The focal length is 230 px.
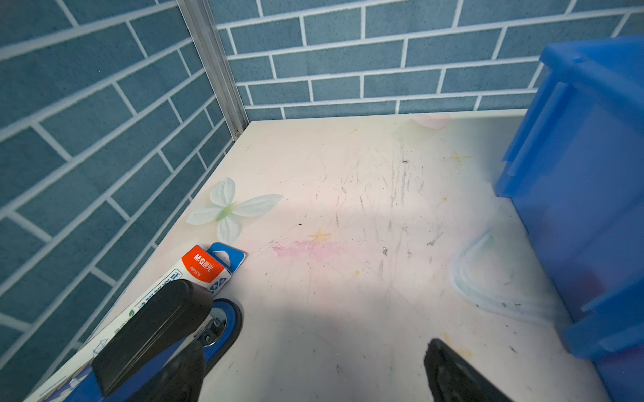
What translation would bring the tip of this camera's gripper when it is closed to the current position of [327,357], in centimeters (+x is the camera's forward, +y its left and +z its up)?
(6.7, -0.9, -4.5)

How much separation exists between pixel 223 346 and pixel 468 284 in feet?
0.644

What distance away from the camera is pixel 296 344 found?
17.1 cm

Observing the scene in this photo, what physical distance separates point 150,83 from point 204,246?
0.770ft

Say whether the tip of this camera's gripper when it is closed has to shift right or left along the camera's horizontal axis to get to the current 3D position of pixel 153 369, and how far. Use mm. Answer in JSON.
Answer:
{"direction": "left", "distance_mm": 97}

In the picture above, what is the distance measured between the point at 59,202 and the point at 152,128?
139 millimetres

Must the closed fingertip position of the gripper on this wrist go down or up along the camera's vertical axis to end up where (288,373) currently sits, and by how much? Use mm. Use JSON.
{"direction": "down", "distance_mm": 54}

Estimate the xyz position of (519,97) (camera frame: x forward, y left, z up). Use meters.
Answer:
(0.352, -0.319, 0.172)

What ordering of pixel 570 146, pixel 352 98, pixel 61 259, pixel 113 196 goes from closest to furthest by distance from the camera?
1. pixel 570 146
2. pixel 61 259
3. pixel 113 196
4. pixel 352 98

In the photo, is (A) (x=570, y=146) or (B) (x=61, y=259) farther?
(B) (x=61, y=259)

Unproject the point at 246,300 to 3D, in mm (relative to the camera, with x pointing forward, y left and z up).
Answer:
(199, 61, -71)

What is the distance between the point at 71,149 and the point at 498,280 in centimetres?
41.4

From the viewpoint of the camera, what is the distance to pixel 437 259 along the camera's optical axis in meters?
0.199

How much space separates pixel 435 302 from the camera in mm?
176

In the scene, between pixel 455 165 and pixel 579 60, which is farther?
pixel 455 165

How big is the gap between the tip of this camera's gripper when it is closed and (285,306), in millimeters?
102

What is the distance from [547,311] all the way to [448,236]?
8.0cm

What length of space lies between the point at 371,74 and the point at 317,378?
0.408m

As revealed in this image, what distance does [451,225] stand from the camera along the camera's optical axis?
0.219m

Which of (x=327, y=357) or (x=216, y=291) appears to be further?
(x=216, y=291)

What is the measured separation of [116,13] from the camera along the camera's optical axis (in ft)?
0.864

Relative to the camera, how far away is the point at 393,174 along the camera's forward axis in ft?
0.914

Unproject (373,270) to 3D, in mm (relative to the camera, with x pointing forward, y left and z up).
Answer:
(200, -52, -46)

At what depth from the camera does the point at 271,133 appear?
39.1 centimetres

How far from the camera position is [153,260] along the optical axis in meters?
0.246

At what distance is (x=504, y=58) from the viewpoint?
326 mm

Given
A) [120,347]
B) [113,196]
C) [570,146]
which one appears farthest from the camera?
[113,196]
